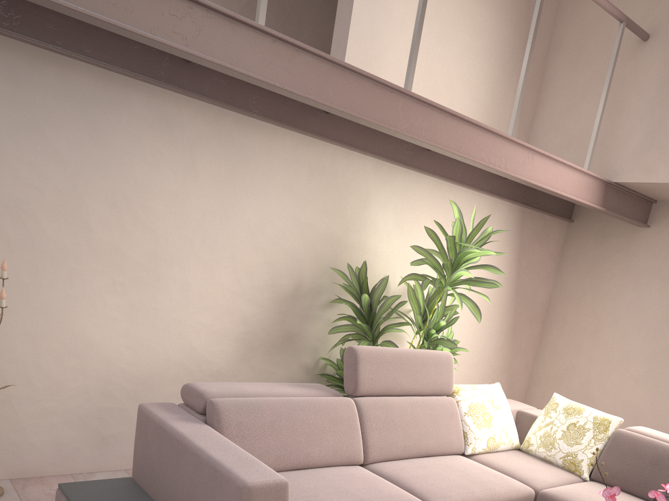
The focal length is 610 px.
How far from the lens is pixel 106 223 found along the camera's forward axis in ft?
10.6

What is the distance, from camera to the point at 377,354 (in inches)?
126

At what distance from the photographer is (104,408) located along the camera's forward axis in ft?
10.7

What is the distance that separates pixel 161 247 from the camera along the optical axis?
342cm

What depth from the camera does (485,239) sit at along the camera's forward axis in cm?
402

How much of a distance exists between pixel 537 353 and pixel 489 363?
669 millimetres

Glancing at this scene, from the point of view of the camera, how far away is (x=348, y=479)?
2.65 m

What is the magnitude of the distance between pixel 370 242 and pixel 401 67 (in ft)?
3.69

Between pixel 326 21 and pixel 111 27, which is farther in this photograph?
pixel 326 21

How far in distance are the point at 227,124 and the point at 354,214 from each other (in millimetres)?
998

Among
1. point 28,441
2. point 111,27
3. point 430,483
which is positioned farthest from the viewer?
point 28,441

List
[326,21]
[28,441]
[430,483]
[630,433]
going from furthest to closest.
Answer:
1. [326,21]
2. [630,433]
3. [28,441]
4. [430,483]

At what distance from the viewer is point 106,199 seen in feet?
10.6

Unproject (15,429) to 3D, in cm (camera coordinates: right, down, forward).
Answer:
(-161, 88, 301)

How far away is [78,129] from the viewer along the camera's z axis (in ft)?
10.4

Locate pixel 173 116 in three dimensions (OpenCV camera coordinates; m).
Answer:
(-0.82, -0.65, 3.43)

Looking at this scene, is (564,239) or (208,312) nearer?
(208,312)

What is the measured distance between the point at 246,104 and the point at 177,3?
0.99m

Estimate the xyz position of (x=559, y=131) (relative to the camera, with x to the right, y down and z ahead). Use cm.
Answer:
(174, -89, 510)

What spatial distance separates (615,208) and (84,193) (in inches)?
144

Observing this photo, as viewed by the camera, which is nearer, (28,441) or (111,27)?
(111,27)

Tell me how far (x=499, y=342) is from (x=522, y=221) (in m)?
1.01

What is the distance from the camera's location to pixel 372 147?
4208mm
